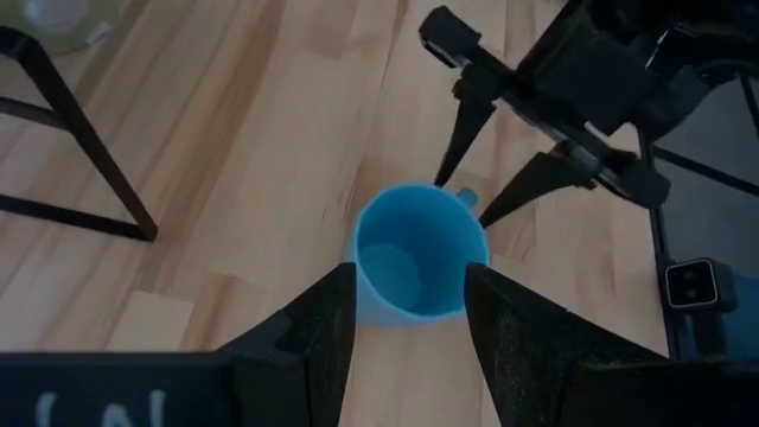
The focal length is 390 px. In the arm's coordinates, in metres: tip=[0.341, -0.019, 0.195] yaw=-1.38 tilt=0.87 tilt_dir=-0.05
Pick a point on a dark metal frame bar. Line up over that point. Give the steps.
Dark metal frame bar: pixel (21, 49)
Spot straight below the gripper: (324, 367)
Offset right in the image ~ -0.134 m
Offset up in the image ~ 0.078 m
Image right, in the arm's axes = (cos(yaw), sin(yaw)) = (cos(-1.38), sin(-1.38)) = (0.190, -0.982)
Image up, in the arm's axes = (-sin(yaw), cos(yaw)) = (0.982, 0.190)
Move = offset right * image right + offset up * image up = -0.134 * (0.190, -0.982) + 0.078 * (0.982, 0.190) = (0.051, 0.146) m
Goal = tip + move = (0.341, -0.019) + (0.051, 0.146) = (0.392, 0.127) m
Distance to move = sqrt(0.051**2 + 0.146**2) = 0.155 m
Lined up before the move (within 0.02 m)? 0.155 >= 0.02, so no
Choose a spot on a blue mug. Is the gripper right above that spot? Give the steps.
Blue mug: pixel (418, 237)
Spot straight below the gripper: (324, 367)
Offset right in the image ~ 0.060 m
Offset up in the image ~ 0.091 m
Image right, in the arm's axes = (cos(yaw), sin(yaw)) = (cos(-1.38), sin(-1.38)) = (0.190, -0.982)
Image up, in the arm's axes = (-sin(yaw), cos(yaw)) = (0.982, 0.190)
Move = offset right * image right + offset up * image up = 0.060 * (0.190, -0.982) + 0.091 * (0.982, 0.190) = (0.101, -0.042) m
Goal = tip + move = (0.341, -0.019) + (0.101, -0.042) = (0.442, -0.061) m
Distance to move = sqrt(0.101**2 + (-0.042)**2) = 0.109 m
Lined up (within 0.02 m)? 0.109 >= 0.02, so no
